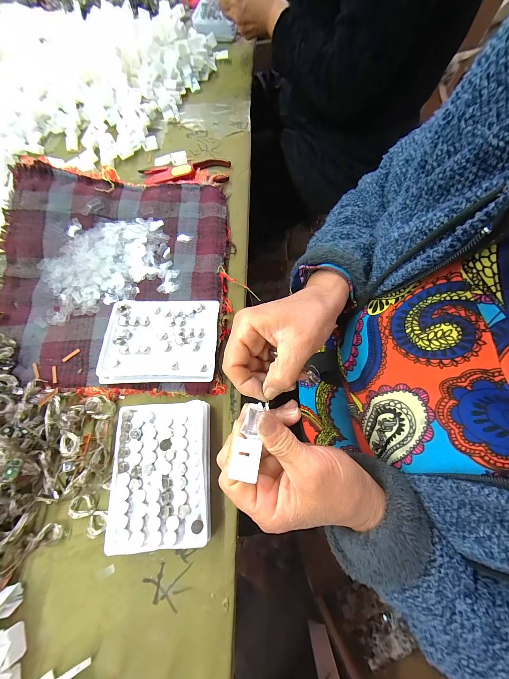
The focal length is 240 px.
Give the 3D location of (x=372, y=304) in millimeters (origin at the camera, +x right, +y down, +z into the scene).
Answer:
(115, -34, 234)

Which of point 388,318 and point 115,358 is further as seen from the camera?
point 115,358

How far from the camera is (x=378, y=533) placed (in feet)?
0.561

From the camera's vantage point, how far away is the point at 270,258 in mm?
1136

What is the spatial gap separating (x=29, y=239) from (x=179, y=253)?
200 millimetres

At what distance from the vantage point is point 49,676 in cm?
20.2

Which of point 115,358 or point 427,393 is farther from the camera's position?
point 115,358

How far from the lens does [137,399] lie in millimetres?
287

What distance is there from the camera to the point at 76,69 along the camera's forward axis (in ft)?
1.502

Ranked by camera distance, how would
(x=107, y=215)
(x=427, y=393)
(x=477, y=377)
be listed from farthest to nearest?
(x=107, y=215) > (x=427, y=393) > (x=477, y=377)

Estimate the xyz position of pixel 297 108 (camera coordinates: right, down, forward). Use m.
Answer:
(0.110, -0.589, 0.614)

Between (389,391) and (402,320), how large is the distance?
69 mm

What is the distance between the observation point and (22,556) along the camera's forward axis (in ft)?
0.764

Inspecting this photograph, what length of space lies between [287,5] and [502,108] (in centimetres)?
62.3

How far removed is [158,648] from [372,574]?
20.1 cm

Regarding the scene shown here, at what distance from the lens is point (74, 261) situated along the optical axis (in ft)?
1.070

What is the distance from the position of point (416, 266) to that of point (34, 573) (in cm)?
43.7

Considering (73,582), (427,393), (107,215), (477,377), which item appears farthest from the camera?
(107,215)

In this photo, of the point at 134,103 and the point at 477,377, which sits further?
the point at 134,103

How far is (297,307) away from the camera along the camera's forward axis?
0.196 metres

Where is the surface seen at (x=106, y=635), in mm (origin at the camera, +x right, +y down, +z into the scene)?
(-133, 265, 216)

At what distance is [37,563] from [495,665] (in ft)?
1.277

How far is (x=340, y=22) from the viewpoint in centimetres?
41.0
